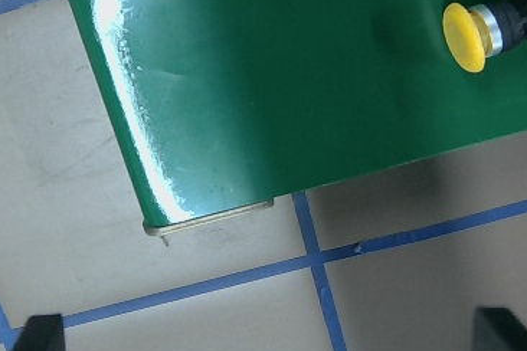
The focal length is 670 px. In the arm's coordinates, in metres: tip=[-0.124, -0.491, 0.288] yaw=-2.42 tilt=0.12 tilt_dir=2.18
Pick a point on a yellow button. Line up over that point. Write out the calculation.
Yellow button: at (461, 32)
Going straight down, the gripper lands at: (240, 94)
Error right in the image ≈ 0.116 m
Error up in the image ≈ 0.035 m
Image right, in the arm's axes = (cos(yaw), sin(yaw)) = (cos(-2.42), sin(-2.42)) = (-0.751, -0.661)
Image up, in the arm's axes = (-sin(yaw), cos(yaw)) = (0.661, -0.751)
Move = error right · image right + error up · image up = 0.116 · (-0.751, -0.661) + 0.035 · (0.661, -0.751) = (-0.064, -0.103) m
Target = tip + move = (-0.124, -0.491) + (-0.064, -0.103) = (-0.188, -0.594) m
Distance to move = √((-0.064)² + (-0.103)²) = 0.121 m
Lined up already (within 0.02 m)? 0.121 ≥ 0.02, so no
